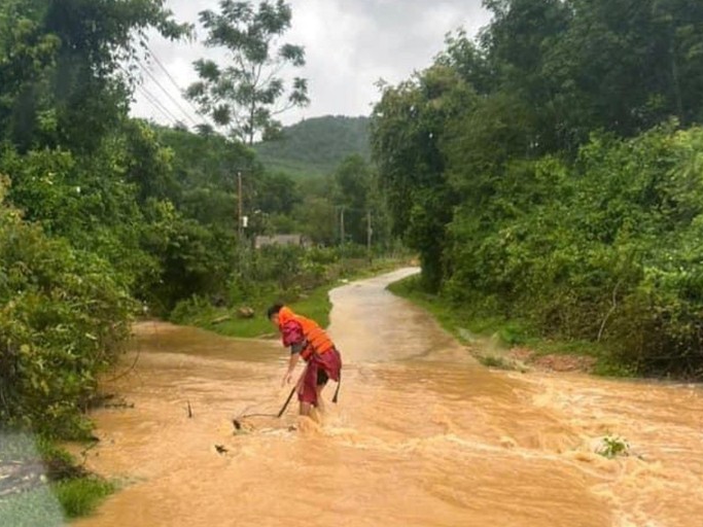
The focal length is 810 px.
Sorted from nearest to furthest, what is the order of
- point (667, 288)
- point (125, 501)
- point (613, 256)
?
point (125, 501) → point (667, 288) → point (613, 256)

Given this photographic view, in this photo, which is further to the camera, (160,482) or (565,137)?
(565,137)

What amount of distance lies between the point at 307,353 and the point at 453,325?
13.6m

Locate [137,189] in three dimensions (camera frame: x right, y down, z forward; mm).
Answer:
(-5814, -1999, 22056)

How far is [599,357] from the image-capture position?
1526cm

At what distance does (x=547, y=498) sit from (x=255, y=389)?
23.7 ft

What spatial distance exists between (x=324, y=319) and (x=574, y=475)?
56.5 ft

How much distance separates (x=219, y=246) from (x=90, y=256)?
618 inches

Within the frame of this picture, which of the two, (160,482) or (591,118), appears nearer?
(160,482)

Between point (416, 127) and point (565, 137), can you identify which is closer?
point (565, 137)

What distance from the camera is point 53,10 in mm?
16402

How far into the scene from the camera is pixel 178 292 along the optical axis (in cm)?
2862

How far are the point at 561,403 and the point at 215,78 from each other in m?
25.9

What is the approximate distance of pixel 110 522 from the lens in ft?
20.1

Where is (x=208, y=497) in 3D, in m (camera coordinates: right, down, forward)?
(-1.21, 1.99, 6.88)

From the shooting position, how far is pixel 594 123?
24.3m

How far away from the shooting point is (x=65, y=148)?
660 inches

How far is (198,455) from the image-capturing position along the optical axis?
8473 mm

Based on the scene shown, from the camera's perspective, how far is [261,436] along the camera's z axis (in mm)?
9420

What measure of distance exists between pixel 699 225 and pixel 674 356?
113 inches

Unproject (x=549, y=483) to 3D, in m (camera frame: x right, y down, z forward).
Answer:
(1.85, 2.06, 7.55)

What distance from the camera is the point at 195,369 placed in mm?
16133

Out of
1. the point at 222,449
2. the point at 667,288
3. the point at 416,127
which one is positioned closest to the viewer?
the point at 222,449
